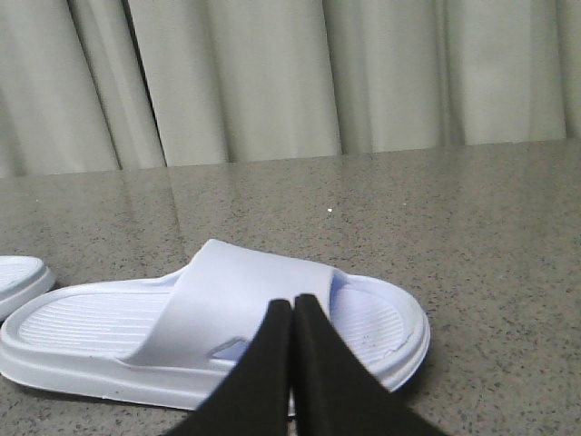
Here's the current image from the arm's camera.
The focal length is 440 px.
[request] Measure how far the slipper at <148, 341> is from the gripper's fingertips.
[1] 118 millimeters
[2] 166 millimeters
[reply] [1] 118 millimeters
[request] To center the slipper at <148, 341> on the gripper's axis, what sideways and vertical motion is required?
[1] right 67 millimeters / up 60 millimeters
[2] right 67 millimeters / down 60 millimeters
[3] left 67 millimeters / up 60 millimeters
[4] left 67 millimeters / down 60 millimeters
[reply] [4] left 67 millimeters / down 60 millimeters
